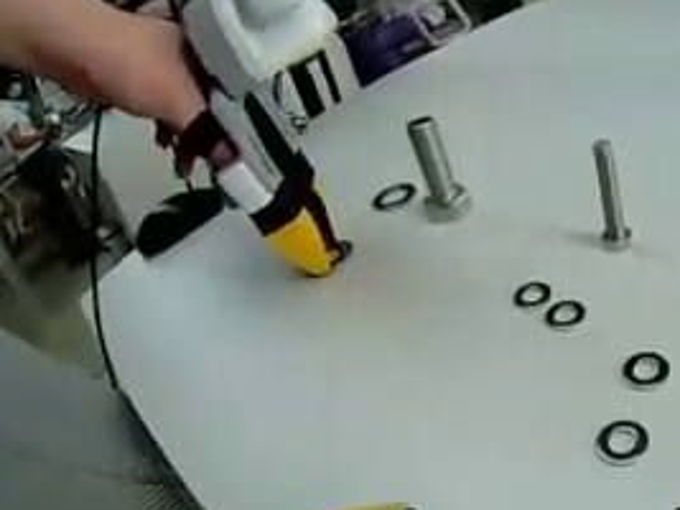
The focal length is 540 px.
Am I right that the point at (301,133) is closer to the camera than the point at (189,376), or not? no
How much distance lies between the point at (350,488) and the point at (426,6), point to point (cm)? 260.1 centimetres
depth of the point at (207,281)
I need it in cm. 44.4 centimetres
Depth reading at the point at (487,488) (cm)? 18.4 centimetres
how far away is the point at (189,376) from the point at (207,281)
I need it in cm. 11.7 centimetres
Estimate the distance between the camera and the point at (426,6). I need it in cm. 243.1 centimetres
